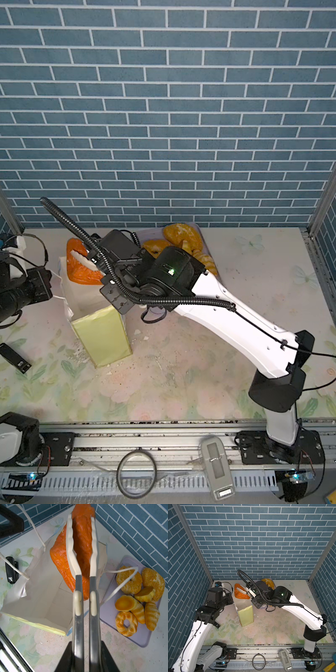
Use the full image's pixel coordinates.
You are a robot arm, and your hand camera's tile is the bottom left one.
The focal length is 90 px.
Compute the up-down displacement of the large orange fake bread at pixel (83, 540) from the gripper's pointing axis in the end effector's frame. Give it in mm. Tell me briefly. 88 millimetres up relative to the gripper axis.
